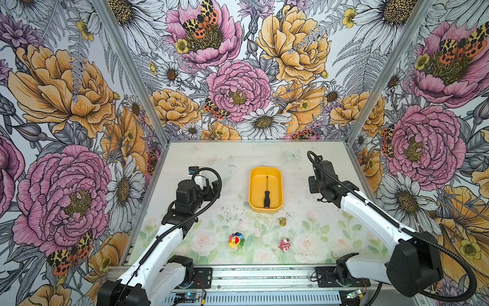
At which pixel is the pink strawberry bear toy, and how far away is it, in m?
(285, 245), 0.794 m
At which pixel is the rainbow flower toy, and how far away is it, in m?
(236, 240), 0.834 m
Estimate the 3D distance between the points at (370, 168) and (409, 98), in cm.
41.2
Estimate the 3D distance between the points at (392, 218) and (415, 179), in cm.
45.1
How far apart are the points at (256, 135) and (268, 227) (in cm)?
59.4
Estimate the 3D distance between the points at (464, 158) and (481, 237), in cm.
23.4
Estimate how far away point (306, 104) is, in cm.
108.0
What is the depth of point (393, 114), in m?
0.91
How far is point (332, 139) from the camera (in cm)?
128.8
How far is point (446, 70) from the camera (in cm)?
66.4
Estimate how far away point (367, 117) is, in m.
1.10
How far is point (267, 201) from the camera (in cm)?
94.2
